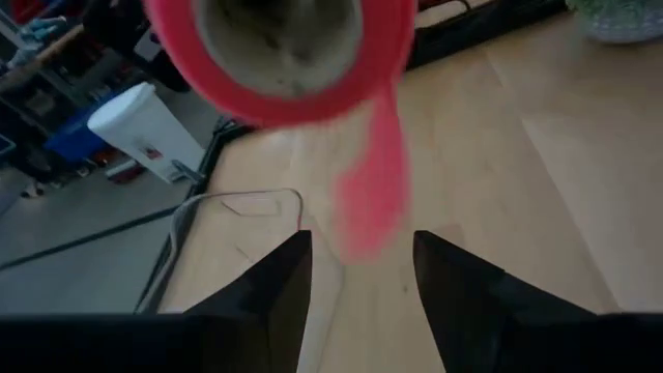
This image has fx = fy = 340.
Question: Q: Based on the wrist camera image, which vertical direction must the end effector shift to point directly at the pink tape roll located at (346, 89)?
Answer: Shift up, then it points at the pink tape roll located at (346, 89).

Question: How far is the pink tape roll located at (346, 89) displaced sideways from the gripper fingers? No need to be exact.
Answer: Looks like 7 millimetres left.

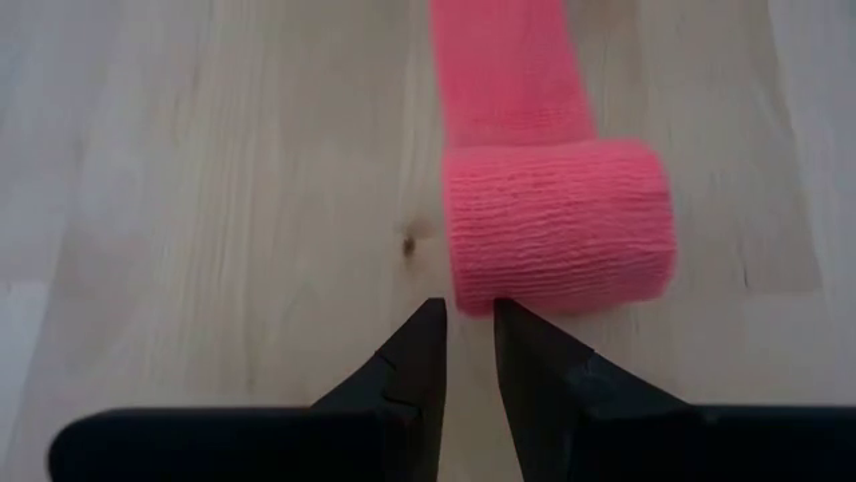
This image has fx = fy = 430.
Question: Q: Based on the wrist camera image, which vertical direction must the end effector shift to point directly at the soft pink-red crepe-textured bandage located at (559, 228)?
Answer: Shift up, then it points at the soft pink-red crepe-textured bandage located at (559, 228).

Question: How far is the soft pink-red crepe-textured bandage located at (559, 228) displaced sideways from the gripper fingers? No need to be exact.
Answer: Looks like 21 millimetres right.

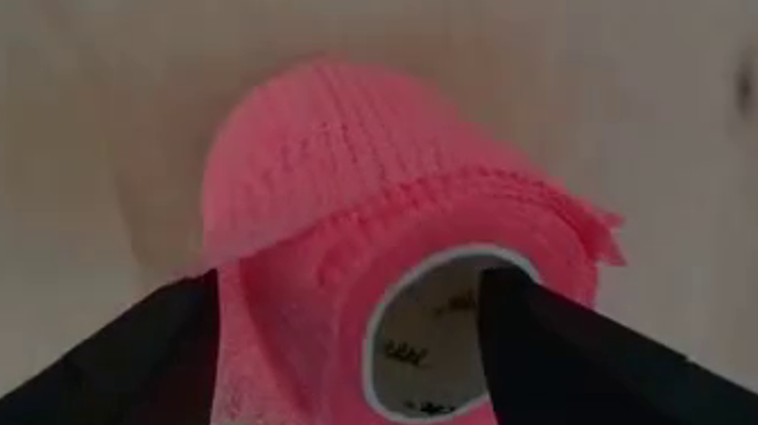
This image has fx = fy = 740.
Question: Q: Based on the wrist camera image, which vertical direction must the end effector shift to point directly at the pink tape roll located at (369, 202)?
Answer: Shift up, then it points at the pink tape roll located at (369, 202).

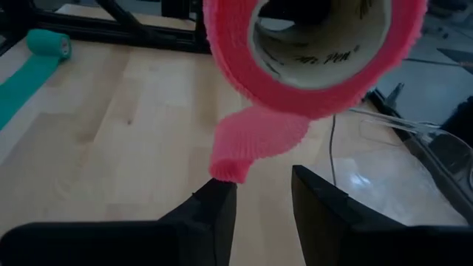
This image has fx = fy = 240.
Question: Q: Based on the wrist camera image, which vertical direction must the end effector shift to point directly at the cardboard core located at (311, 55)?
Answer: Shift up, then it points at the cardboard core located at (311, 55).

